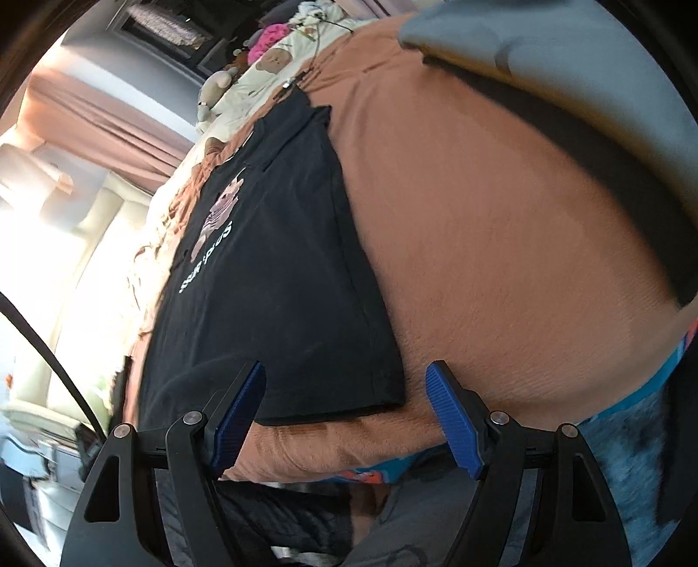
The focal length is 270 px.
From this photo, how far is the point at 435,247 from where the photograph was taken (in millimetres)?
143

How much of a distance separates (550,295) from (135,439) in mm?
171

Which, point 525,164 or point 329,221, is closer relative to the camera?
point 525,164

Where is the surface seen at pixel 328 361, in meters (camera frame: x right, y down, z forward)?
(-0.010, 0.038, 0.155)

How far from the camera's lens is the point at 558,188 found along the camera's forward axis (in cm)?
10.6

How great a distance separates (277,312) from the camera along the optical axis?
0.628 feet

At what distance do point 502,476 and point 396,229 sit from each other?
0.467 feet

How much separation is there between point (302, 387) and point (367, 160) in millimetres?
175

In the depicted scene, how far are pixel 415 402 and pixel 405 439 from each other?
2.0 cm

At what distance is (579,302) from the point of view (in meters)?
0.087

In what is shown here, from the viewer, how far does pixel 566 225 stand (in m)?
0.099

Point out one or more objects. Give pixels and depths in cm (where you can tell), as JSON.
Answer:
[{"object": "blanket", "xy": [501, 240], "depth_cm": 12.1}, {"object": "grey cushion", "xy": [545, 47]}]

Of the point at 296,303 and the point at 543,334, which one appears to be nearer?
the point at 543,334

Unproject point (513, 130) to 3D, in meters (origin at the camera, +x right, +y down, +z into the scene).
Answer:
(0.110, -0.108, 0.132)

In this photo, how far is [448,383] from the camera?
9.8cm

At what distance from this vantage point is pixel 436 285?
0.138m

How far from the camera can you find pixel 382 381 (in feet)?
0.436

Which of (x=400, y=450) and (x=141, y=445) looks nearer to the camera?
(x=141, y=445)
